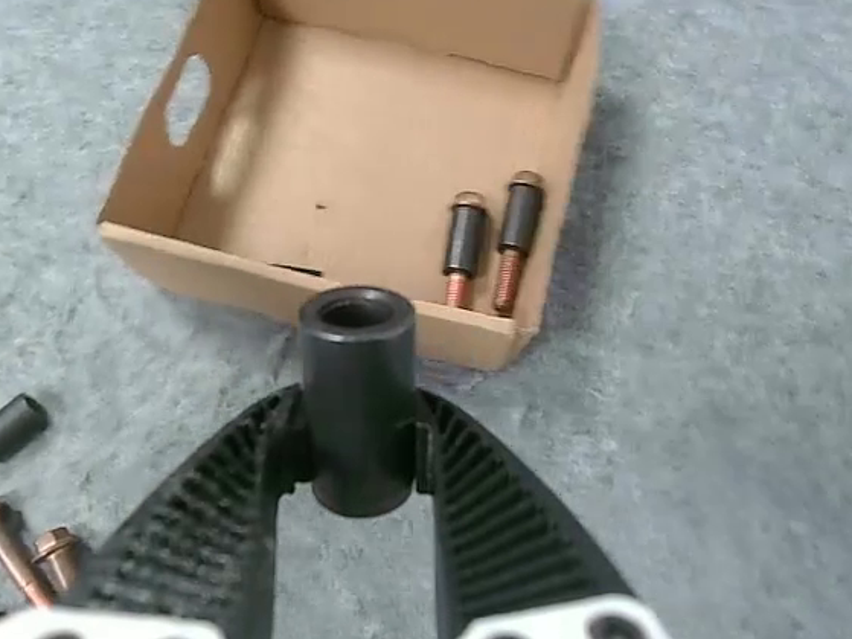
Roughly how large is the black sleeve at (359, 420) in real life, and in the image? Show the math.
Actual size ≈ 4.4 cm
Edge pixels: (355, 287), (363, 515)
Apparent size = √((363 − 355)² + (515 − 287)²) = 228 px
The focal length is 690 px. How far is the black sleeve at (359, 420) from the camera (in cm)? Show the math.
Distance from the camera = focal length × actual size / apparent size = 690 × 4.4 / 228 = 13.3 cm
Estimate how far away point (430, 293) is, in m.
0.357
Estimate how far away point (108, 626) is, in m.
0.078
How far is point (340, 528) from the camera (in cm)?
31.9
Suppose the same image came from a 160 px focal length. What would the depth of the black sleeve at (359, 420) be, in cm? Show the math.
Distance from the camera = focal length × actual size / apparent size = 160 × 4.4 / 228 = 3.1 cm
